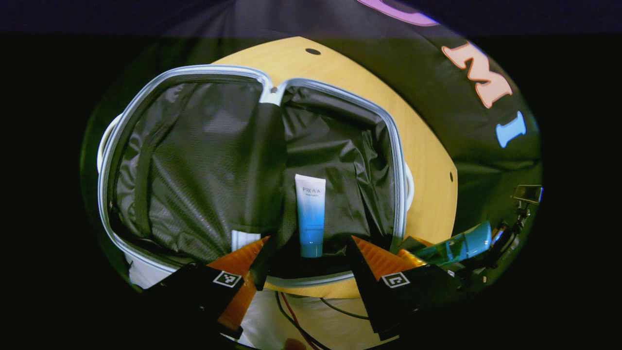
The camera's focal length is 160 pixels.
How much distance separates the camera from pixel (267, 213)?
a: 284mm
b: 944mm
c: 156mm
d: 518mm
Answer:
c: 156mm
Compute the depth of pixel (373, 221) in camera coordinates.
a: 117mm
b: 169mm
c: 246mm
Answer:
c: 246mm
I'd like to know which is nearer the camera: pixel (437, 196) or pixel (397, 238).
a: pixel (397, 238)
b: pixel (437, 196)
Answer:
a: pixel (397, 238)
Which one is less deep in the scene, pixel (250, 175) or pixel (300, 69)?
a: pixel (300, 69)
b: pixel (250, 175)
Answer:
b: pixel (250, 175)
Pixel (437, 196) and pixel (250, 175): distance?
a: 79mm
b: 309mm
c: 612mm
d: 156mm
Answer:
c: 612mm
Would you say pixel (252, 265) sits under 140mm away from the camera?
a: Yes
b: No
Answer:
a: Yes
